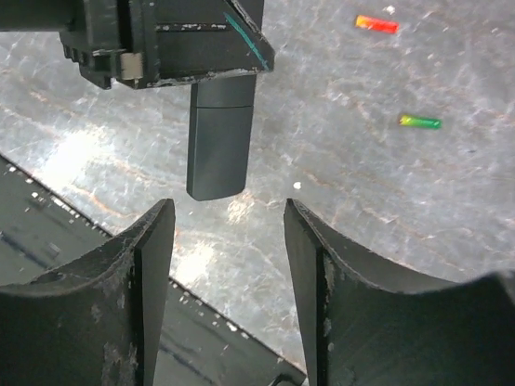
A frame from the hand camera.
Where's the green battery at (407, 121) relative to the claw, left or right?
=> Right
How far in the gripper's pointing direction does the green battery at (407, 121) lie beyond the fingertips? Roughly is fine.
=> 18 cm
